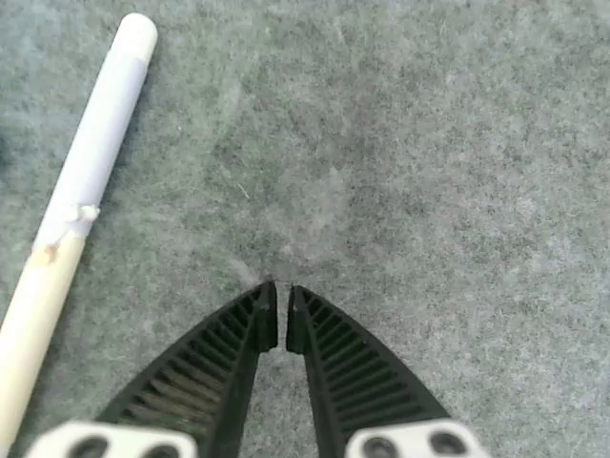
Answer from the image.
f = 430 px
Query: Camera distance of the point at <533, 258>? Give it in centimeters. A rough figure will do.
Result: 18 cm
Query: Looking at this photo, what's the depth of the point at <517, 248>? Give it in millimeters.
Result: 175 mm
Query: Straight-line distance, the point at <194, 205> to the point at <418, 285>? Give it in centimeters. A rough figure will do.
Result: 9 cm
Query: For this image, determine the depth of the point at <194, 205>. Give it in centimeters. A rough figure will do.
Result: 14 cm
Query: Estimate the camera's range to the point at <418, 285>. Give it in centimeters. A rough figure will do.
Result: 16 cm
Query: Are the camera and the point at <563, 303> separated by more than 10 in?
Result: no
